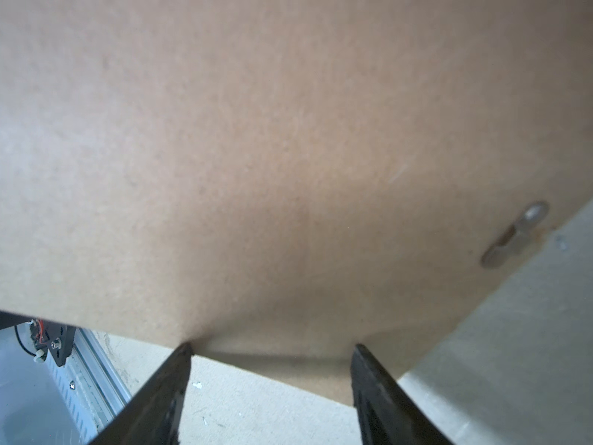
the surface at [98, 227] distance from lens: 6cm.
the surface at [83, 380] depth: 26cm.
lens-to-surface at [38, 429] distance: 34cm.
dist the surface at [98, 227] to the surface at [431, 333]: 12cm.
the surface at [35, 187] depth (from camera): 5cm.
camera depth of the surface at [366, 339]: 11cm.
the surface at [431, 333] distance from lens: 11cm.
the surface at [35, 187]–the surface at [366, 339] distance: 12cm.
